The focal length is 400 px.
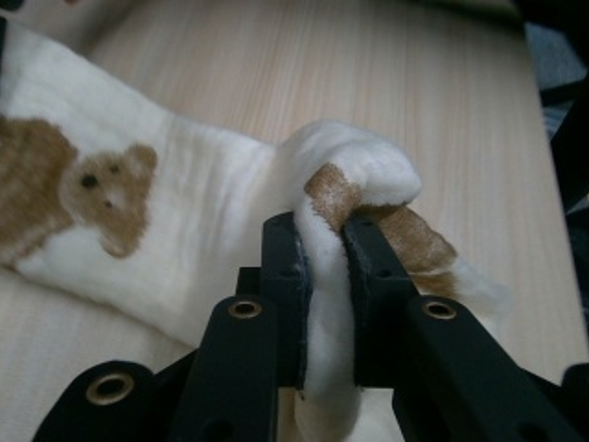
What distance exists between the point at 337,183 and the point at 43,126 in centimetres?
8.3

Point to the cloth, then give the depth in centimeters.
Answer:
(170, 221), 11.9 centimeters

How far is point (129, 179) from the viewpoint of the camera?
119 mm

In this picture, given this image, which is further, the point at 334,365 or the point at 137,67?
the point at 137,67

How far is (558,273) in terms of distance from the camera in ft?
0.57

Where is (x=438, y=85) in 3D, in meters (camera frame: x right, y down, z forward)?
(0.075, -0.071, 0.211)

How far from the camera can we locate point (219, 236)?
119 millimetres

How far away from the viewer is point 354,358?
0.268ft

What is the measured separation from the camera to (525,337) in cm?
15.6

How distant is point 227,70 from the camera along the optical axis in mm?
186

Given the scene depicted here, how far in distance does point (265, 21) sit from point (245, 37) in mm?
17

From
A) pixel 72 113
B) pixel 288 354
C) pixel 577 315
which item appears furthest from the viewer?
pixel 577 315

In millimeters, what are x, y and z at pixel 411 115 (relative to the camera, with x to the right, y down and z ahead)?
(57, -52, 197)

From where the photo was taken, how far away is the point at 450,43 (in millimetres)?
229

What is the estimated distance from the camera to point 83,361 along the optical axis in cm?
12.0

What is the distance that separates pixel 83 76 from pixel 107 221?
2.03 inches

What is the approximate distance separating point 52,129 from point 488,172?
179 mm

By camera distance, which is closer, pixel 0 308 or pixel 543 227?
pixel 0 308
